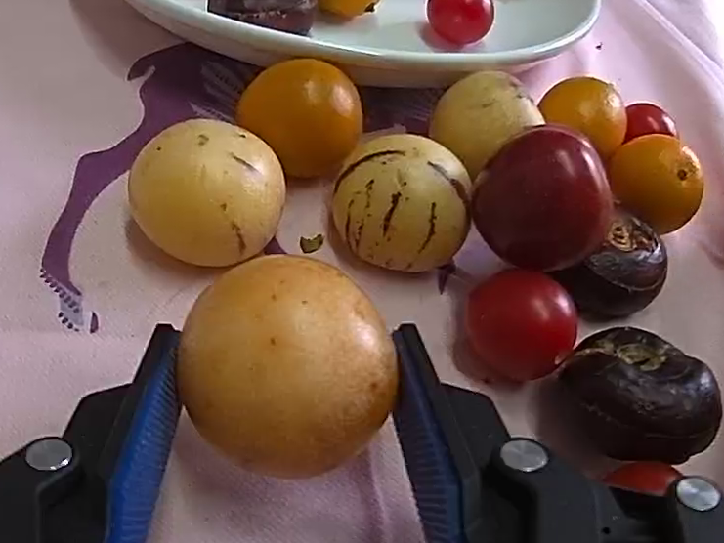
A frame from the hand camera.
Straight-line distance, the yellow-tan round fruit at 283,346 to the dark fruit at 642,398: 85 millimetres.
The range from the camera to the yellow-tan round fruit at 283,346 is 101 millimetres.
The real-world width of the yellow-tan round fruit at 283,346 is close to 41 millimetres.
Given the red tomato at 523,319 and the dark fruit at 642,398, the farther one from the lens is the red tomato.
